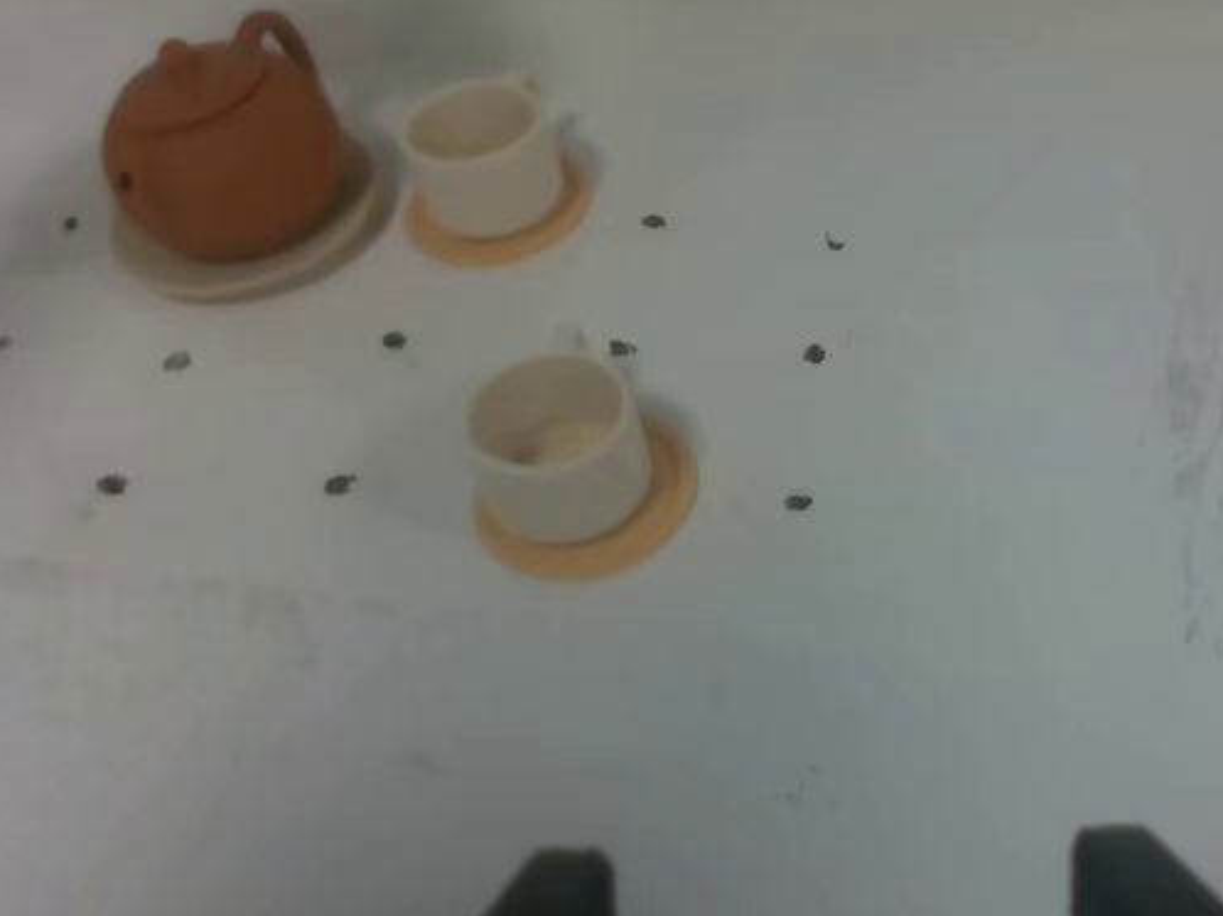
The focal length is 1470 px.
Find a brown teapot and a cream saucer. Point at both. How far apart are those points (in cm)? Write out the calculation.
Brown teapot: at (222, 133), depth ~ 53.7 cm
Cream saucer: at (178, 278), depth ~ 57.2 cm
Offset across the image ~ 5.5 cm
Depth offset = 57.2 - 53.7 = 3.5 cm
Total distance = sqrt(offset across the image**2 + depth offset**2) = sqrt(5.5**2 + 3.5**2) = 6.5 cm
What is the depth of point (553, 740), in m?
0.431
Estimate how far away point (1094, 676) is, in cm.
42.5
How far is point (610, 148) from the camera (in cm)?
62.1
